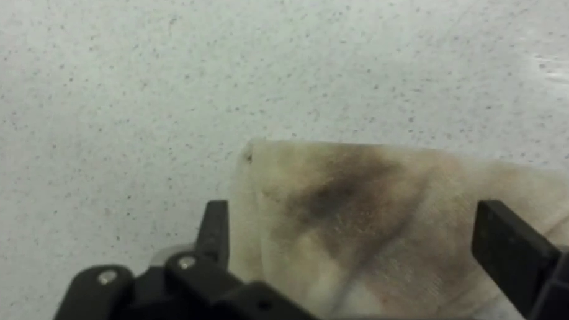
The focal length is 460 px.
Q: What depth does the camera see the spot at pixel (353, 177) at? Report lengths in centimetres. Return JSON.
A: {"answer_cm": 24.8}
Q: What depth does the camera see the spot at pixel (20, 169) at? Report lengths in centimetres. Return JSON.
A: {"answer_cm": 28.9}
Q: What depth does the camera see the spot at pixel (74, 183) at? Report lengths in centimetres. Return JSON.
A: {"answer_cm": 28.6}
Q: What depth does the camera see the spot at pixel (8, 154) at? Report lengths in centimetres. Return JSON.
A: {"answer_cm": 28.8}
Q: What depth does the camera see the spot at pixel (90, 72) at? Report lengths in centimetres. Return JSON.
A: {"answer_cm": 27.2}
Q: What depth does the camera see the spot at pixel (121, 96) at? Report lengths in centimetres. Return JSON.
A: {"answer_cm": 27.2}
